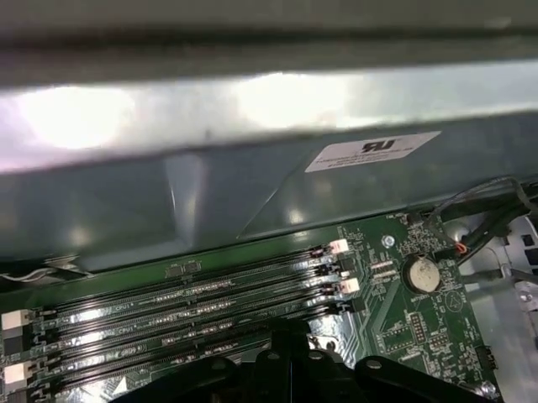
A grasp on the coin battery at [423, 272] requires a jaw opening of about 0.9in.
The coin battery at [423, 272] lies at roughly 7.7in from the camera.
